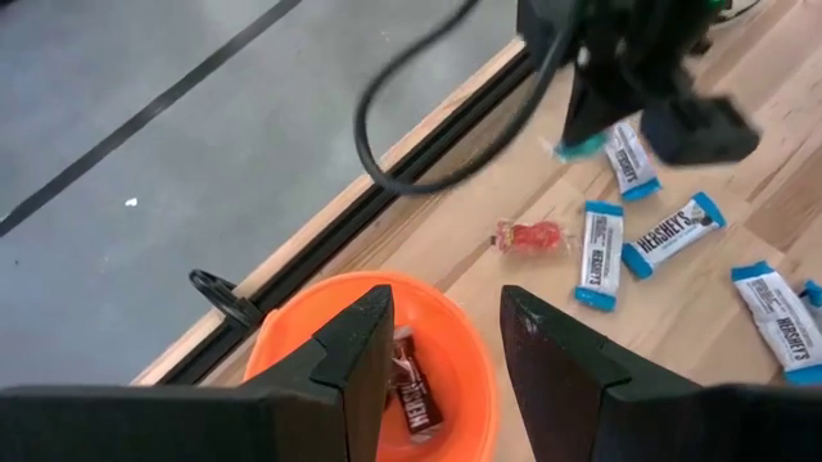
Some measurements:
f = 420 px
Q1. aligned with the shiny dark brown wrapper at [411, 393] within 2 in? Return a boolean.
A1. false

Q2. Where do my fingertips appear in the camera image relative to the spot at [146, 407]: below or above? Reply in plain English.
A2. The fingertips appear above the spot at [146, 407] in the camera image.

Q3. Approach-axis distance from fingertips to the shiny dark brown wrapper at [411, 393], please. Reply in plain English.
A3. Looks like 4.6 in.

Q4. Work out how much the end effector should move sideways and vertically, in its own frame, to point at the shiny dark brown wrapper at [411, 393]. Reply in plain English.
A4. Move the gripper 0.5 in left and 5.1 in down.

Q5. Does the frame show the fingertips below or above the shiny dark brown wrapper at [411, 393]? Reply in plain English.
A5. In the frame, the fingertips are above the shiny dark brown wrapper at [411, 393].

